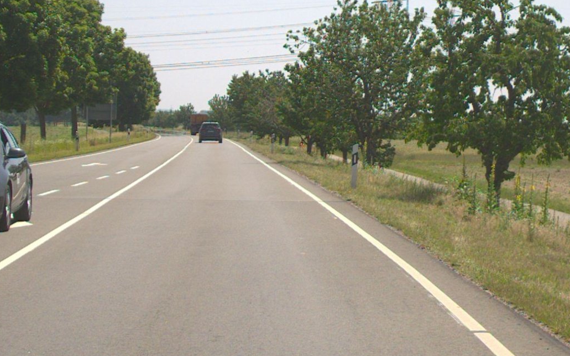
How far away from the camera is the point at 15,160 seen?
26223 millimetres

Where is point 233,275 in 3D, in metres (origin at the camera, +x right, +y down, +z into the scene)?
(-0.51, 0.95, 18.69)

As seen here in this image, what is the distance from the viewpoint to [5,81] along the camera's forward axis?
78.4 metres

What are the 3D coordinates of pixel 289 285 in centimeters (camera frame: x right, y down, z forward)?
(4, 99, 1761)

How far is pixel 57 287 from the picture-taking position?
17.1 metres

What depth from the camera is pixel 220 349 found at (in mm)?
12774

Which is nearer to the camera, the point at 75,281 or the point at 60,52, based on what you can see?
the point at 75,281

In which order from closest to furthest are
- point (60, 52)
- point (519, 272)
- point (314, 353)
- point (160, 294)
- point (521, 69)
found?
point (314, 353) < point (160, 294) < point (519, 272) < point (521, 69) < point (60, 52)

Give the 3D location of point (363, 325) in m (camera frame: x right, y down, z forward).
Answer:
(0.59, 1.10, 14.21)

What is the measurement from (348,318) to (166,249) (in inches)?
306

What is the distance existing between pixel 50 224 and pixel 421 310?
12.7 m

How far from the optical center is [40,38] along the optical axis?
77836mm

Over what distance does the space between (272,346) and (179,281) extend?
5174 millimetres

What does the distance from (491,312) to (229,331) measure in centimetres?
262

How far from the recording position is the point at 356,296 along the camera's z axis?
54.7 feet

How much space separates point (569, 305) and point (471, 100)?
2509 centimetres

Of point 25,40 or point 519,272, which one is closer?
point 519,272

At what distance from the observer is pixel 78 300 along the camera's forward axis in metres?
15.9

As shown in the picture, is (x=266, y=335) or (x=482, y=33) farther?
(x=482, y=33)

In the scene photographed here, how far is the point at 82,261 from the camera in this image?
2027cm

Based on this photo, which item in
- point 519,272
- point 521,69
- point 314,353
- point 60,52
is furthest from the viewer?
point 60,52

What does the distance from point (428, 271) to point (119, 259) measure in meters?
3.38

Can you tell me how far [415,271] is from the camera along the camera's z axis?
19577mm
